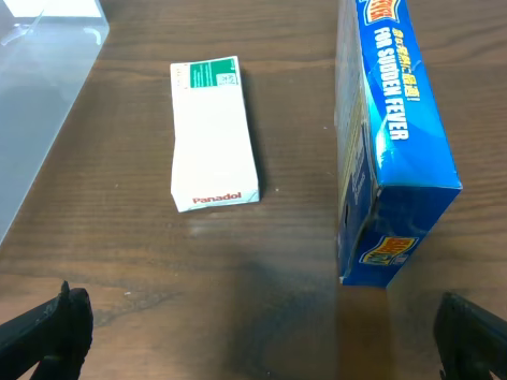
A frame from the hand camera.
how much to nudge the hand left or right for the container at 11,52
Use a full sentence. The TCP must translate sideways to align with the container at 11,52, by 19.0 centimetres to the left.
Up or down, and how much, to bring the fingers in line with the container at 11,52 in the wrist camera picture? Use a full sentence. From the hand camera's perspective, the container at 11,52 is offset from the gripper centerline by 5.9 centimetres up.
Please estimate how far the container at 11,52 lies ahead of the gripper tips along its pointing axis. Use a full sentence. The forward distance from the fingertips along the tool axis to the container at 11,52 is 20.6 centimetres.
